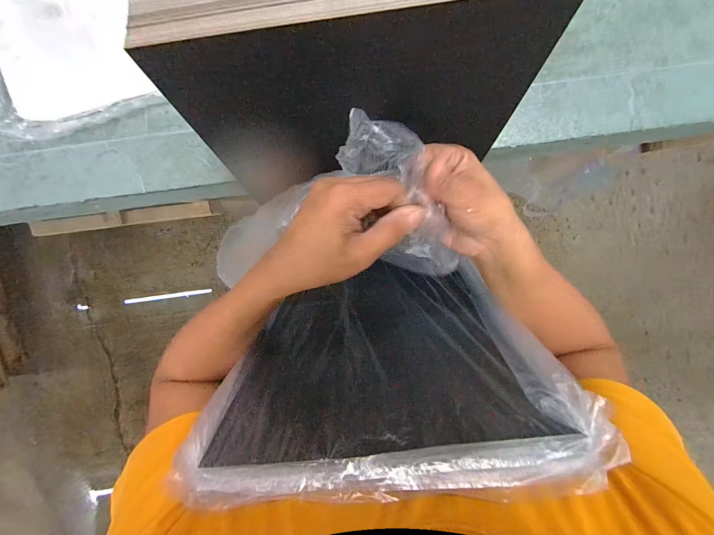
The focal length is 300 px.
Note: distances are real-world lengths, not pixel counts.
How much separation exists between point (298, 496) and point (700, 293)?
1.732 m

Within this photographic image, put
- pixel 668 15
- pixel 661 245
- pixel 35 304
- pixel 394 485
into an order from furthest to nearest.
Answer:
pixel 35 304
pixel 661 245
pixel 668 15
pixel 394 485

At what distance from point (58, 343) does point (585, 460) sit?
6.452 ft

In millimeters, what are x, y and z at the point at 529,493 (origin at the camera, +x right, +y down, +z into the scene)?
(103, 135, 180)

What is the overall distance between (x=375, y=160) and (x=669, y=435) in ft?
1.031

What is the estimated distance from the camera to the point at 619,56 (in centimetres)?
33.4

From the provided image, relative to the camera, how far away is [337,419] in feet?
0.724

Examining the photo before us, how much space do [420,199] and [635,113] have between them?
1.084 feet

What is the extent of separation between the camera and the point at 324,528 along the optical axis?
178 millimetres

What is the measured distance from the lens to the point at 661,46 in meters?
0.332

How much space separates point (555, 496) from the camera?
0.589 ft

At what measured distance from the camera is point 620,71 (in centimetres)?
33.7

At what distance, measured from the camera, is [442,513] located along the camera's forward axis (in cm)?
18.2

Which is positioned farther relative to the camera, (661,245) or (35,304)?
(35,304)

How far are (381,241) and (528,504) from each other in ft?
0.595

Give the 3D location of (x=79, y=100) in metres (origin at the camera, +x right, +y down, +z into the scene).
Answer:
(-0.346, -0.209, 0.376)

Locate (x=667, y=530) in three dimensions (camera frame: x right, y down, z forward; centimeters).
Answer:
(17.9, 15.1, 17.3)

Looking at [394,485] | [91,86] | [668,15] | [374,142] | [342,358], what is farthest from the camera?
[91,86]

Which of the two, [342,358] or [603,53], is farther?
[603,53]

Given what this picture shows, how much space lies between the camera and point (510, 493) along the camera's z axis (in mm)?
180

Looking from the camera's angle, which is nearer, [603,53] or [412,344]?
[412,344]

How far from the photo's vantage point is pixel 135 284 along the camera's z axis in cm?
141.1

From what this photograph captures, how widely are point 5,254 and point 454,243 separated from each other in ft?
6.190
